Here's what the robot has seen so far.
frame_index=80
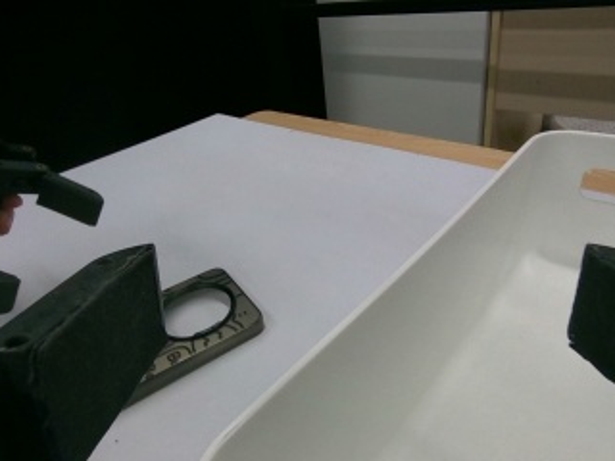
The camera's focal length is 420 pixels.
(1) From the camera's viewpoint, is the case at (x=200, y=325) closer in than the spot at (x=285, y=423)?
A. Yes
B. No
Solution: B
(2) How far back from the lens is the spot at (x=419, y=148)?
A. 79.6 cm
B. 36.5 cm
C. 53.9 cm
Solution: C
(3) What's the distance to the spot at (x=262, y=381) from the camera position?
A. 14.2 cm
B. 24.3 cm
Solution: B
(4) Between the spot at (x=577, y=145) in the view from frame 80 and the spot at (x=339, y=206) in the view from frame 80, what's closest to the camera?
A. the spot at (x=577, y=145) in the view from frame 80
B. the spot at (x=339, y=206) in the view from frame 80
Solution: A
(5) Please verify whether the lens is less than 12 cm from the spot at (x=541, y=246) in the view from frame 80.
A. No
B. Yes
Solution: A
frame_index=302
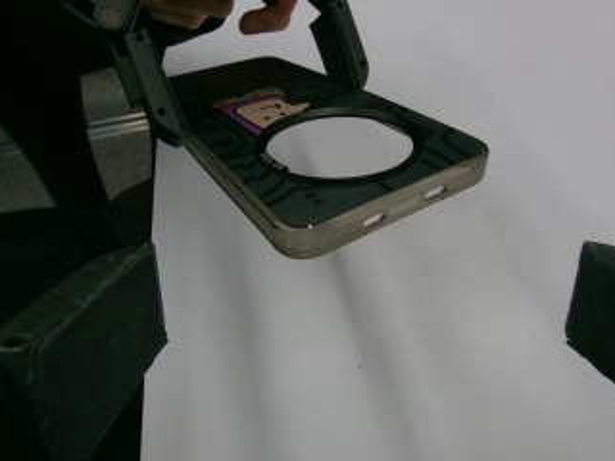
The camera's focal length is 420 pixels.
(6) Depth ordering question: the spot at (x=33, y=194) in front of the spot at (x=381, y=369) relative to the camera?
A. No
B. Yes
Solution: A
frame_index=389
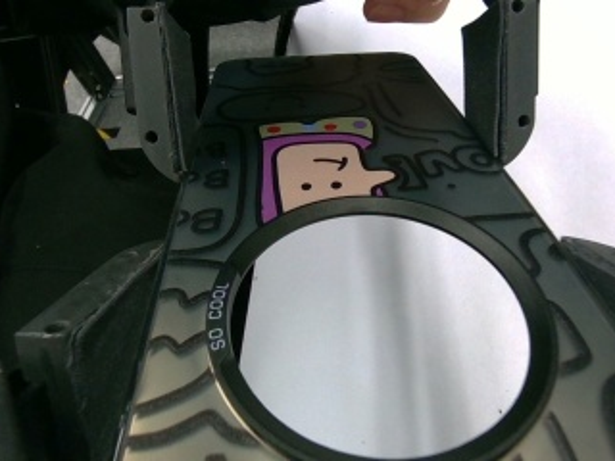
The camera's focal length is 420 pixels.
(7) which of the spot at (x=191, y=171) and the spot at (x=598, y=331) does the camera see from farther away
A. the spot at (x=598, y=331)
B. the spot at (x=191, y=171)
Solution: B
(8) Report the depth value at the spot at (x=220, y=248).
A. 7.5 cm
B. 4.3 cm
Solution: A
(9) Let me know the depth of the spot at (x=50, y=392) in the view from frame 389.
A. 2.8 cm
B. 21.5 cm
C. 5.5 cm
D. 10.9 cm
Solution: C
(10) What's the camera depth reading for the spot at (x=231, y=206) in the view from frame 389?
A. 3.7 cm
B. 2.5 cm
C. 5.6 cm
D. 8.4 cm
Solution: D
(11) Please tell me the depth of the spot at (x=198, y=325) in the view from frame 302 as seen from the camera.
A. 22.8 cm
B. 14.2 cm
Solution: A
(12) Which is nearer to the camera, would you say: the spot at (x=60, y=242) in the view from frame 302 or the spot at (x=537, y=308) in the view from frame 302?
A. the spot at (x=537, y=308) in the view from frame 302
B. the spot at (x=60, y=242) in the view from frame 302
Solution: A
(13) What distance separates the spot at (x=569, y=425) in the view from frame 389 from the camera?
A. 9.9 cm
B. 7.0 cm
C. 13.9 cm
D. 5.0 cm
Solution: D
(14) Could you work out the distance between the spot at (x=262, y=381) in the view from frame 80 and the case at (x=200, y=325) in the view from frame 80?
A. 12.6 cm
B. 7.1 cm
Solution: B
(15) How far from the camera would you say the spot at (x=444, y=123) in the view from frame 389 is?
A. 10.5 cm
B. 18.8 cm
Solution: A
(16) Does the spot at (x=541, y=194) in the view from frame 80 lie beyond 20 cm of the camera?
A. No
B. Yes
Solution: B
